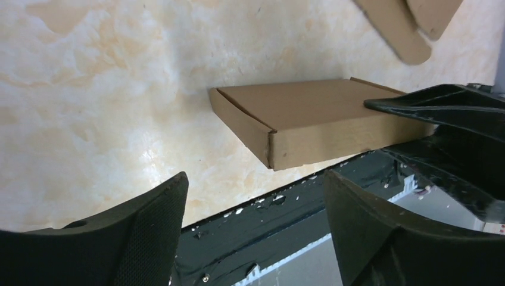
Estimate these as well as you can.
If the robot's leftward approach in the camera view was meant to end in line with the cardboard strip located at <388, 13>, which error did it make, stopped short or overshot? -> overshot
Swinging the camera to the right, is the cardboard strip located at <388, 13> lost from view later or earlier than the middle of the current shot? -> later
